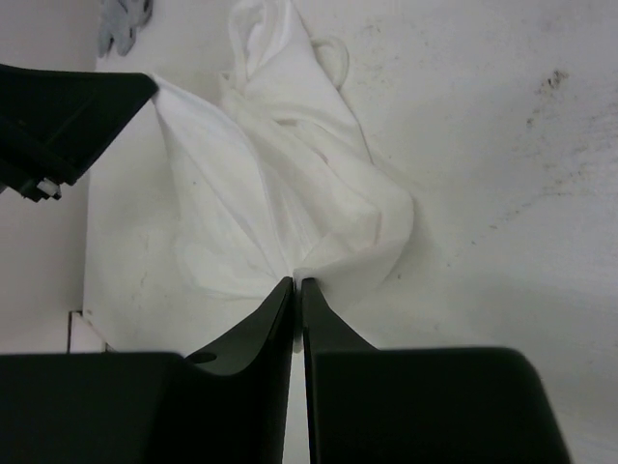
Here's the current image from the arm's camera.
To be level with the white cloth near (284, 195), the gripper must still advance 93mm.
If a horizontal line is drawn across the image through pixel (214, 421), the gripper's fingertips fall above it.
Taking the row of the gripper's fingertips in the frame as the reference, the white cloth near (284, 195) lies above it.
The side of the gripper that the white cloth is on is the left.
